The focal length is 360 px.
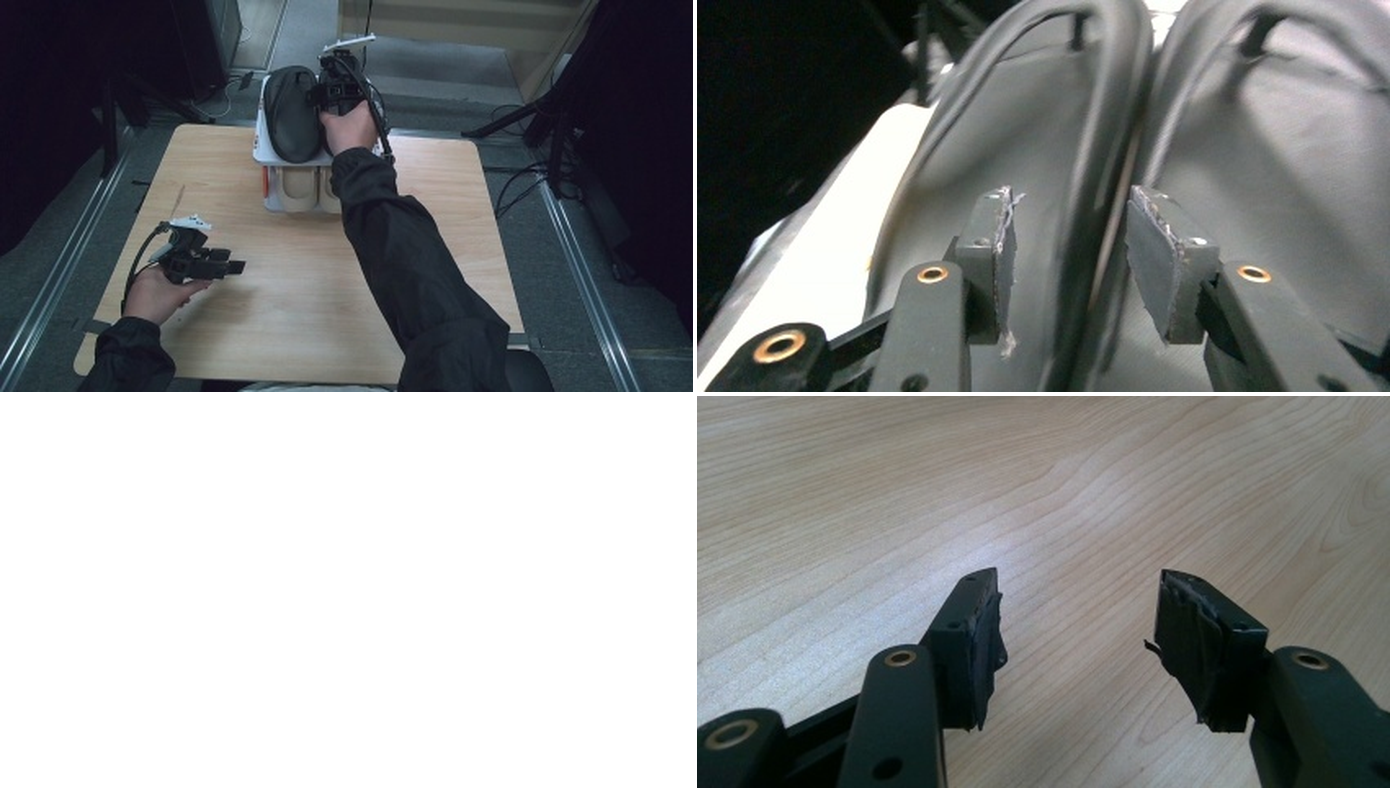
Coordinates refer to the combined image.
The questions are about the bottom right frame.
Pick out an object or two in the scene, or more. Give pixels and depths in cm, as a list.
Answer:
- wooden table [943,477]: 16.2 cm

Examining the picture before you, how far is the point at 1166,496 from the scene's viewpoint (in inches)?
7.98

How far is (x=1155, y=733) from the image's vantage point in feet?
0.509

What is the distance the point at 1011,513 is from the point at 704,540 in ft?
0.376

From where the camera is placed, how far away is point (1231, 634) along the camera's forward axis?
71 mm

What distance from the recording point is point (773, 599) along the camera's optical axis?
125 mm

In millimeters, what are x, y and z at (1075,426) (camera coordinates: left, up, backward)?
(-18, 93, -198)

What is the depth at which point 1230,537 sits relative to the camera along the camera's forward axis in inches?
8.22

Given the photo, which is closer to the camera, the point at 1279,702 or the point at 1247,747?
the point at 1279,702

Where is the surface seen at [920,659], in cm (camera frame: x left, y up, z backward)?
(2.4, -1.3, -6.9)

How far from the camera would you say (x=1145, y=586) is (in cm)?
17.8

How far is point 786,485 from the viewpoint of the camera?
0.457 ft

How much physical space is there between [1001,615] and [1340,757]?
119 mm

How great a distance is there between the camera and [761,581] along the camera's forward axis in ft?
0.414

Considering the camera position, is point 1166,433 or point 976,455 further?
point 1166,433

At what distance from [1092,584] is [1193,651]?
8.6 centimetres

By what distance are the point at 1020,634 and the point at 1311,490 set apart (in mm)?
241
